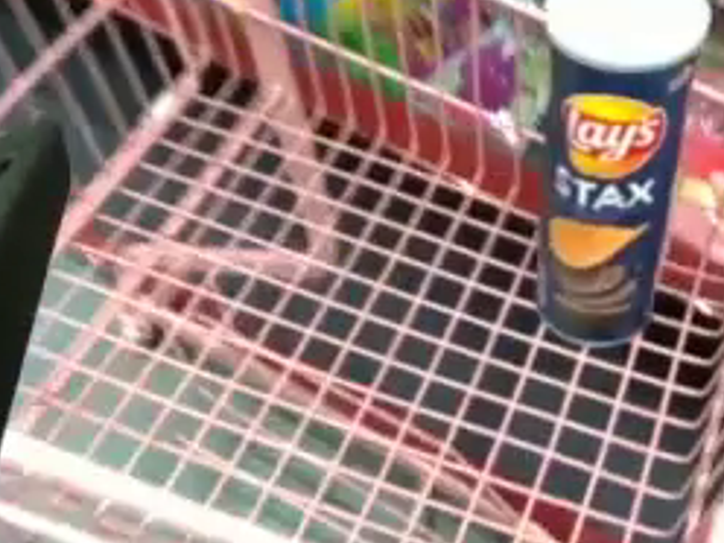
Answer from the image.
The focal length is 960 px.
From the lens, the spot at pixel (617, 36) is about 386 millimeters away.
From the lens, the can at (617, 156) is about 415 millimeters away.
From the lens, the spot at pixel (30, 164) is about 116 millimeters away.
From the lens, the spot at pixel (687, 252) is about 687 millimeters away.
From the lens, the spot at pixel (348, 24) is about 780 millimeters away.
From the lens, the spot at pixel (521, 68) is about 757 millimeters away.
